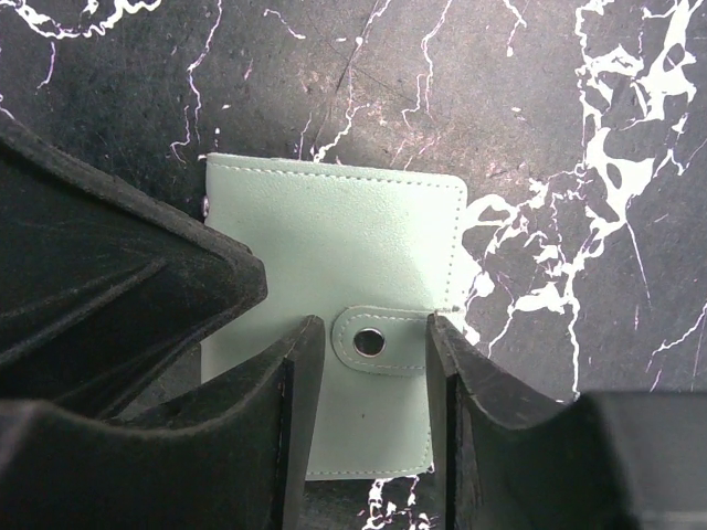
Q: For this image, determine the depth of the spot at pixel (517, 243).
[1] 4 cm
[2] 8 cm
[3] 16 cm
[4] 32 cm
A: 3
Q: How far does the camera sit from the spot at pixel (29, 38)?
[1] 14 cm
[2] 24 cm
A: 1
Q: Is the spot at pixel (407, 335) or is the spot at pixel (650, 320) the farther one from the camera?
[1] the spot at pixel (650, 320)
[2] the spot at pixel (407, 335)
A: 1
